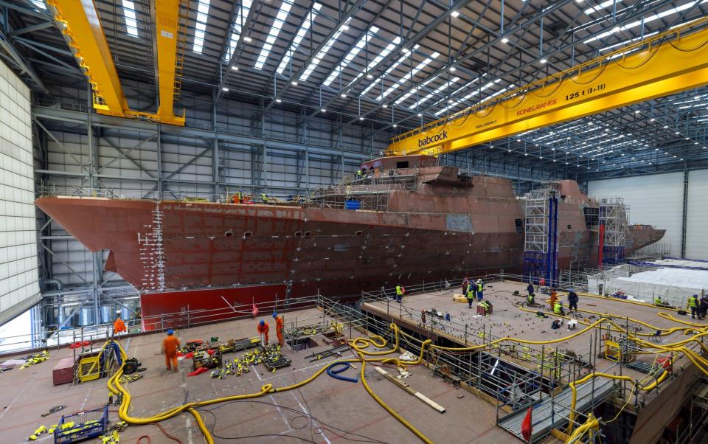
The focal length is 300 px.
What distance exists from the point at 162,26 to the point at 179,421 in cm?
1262

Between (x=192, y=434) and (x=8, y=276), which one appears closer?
(x=192, y=434)

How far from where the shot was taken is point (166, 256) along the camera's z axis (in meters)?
10.6

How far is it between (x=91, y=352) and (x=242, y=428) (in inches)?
178

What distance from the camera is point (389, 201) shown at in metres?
14.0

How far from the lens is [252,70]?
62.7ft

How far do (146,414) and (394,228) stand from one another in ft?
33.2

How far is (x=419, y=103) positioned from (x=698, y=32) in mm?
17022

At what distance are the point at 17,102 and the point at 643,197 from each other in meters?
62.8

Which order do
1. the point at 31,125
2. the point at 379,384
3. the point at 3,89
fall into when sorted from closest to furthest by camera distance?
1. the point at 379,384
2. the point at 3,89
3. the point at 31,125

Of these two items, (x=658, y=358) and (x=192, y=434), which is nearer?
(x=192, y=434)

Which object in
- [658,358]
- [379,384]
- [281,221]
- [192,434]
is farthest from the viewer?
[281,221]

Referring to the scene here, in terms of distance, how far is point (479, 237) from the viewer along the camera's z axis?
1670 centimetres

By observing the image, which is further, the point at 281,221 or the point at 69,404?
the point at 281,221

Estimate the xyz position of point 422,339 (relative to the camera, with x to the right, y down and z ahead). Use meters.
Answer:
(2.39, 4.12, 10.35)

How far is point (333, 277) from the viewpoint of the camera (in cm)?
1329

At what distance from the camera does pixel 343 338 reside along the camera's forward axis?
8328 mm

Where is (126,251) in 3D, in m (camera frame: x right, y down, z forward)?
(-8.09, 1.04, 10.51)

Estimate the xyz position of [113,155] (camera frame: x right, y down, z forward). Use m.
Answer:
(-16.59, -4.61, 20.42)

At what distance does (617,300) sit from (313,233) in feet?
44.9

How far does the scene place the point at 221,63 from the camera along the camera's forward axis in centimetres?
1852

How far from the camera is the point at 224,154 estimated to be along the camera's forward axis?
24078 mm

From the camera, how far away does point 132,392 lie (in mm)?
5992
